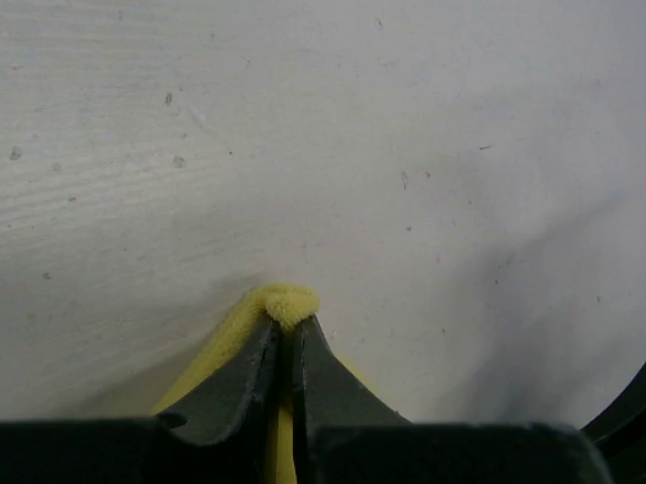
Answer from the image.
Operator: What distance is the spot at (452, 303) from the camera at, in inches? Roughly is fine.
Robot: 8
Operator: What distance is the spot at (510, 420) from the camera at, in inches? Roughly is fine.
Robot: 9
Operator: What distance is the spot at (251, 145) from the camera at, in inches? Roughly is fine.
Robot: 6
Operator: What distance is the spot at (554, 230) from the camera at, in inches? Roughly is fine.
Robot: 11
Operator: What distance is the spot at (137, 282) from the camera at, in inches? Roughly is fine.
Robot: 5
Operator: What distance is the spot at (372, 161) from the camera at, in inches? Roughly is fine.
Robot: 7
